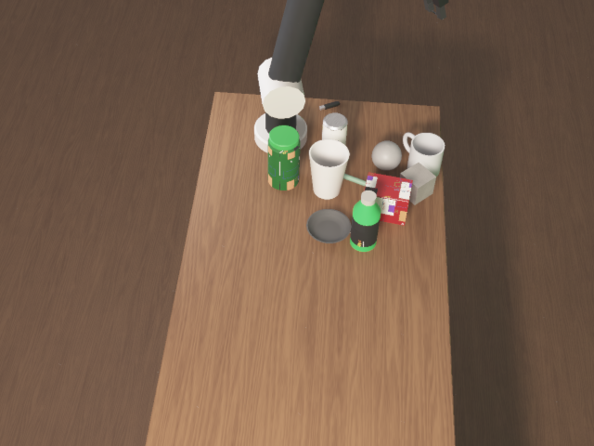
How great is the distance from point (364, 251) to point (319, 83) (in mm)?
1537

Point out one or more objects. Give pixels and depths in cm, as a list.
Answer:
- jar (283, 158): 185.2 cm
- cube (419, 182): 188.7 cm

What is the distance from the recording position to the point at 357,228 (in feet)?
5.85

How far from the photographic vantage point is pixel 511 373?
8.142 ft

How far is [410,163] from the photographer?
76.92 inches

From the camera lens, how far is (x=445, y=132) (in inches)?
122.12

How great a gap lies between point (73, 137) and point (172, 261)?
2.171ft

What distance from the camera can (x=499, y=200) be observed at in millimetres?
2902

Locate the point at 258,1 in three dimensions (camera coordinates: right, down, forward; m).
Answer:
(-0.156, -0.898, 3.566)

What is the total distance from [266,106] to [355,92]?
138.1cm

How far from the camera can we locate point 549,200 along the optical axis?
2907 millimetres

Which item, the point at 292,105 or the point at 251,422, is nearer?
the point at 251,422

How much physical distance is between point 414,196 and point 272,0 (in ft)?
6.25

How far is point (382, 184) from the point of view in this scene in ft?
6.07

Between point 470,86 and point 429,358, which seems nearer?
point 429,358

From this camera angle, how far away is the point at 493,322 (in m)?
2.59

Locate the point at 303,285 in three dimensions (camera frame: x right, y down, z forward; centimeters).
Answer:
(1.2, 12.6, 177.3)

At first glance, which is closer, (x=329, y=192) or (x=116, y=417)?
(x=329, y=192)
